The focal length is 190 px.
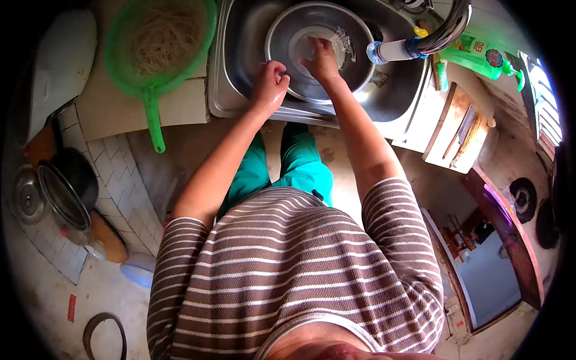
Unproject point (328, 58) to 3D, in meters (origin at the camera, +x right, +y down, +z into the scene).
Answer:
(0.100, -0.291, 0.334)

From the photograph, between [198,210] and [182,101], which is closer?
[198,210]

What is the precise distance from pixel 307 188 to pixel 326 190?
7.4cm

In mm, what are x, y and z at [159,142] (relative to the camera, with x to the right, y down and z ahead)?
(-242, -87, 291)

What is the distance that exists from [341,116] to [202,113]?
0.948 ft

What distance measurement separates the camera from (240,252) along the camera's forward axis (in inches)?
8.31

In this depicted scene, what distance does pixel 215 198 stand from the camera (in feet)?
1.036

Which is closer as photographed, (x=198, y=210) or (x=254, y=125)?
(x=198, y=210)

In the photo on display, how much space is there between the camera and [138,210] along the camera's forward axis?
66.4cm

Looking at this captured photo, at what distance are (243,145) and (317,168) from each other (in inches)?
14.92

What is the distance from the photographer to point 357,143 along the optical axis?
1.032 feet

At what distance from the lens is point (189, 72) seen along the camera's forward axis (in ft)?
0.718

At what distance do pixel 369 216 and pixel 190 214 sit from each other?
11.29 inches

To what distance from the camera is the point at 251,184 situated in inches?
23.47

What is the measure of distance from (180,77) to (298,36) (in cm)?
34.1

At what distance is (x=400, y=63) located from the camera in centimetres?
37.1

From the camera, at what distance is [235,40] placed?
0.322 m

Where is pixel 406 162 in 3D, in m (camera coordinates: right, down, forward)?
(1.145, -0.239, 1.451)

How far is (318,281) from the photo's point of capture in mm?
188

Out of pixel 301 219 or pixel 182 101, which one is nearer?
pixel 301 219

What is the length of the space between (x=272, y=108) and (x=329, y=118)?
0.488 ft
